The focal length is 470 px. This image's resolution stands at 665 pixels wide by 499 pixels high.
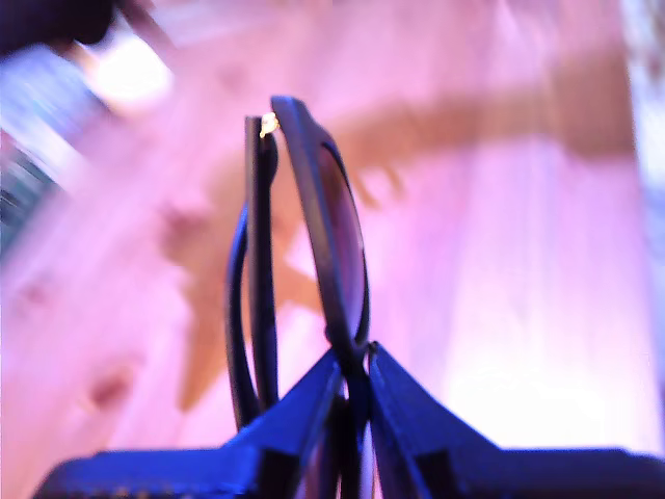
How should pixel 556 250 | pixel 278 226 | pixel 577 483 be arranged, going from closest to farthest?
pixel 577 483 < pixel 556 250 < pixel 278 226

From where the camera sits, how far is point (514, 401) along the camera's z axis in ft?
0.701

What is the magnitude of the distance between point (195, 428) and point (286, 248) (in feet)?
0.415

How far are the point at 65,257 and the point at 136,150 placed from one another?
13.8cm

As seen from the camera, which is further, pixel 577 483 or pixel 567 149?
pixel 567 149

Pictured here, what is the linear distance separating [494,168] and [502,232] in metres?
0.053

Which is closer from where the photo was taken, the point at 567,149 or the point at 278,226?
the point at 567,149

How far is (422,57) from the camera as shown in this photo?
40.5cm

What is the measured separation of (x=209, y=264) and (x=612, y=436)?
26.7cm

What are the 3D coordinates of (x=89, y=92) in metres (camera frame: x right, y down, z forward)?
(-0.301, -0.197, 0.570)

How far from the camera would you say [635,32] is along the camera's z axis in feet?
1.077

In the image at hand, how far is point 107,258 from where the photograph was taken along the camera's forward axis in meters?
0.398

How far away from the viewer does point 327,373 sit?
11.0cm

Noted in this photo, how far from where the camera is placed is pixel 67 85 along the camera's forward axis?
1.801 ft

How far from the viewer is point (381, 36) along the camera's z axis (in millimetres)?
453

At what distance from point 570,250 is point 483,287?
0.049 metres

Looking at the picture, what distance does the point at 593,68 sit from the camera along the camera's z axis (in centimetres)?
32.2

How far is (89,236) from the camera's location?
0.428 m

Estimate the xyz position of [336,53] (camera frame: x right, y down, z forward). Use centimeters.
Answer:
(-0.3, -20.0, 46.7)

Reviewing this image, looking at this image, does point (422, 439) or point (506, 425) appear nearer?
point (422, 439)

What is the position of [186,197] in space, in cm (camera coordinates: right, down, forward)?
(-13.4, -5.1, 41.1)

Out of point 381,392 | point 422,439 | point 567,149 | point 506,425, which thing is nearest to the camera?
point 422,439

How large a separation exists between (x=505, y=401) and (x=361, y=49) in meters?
0.360
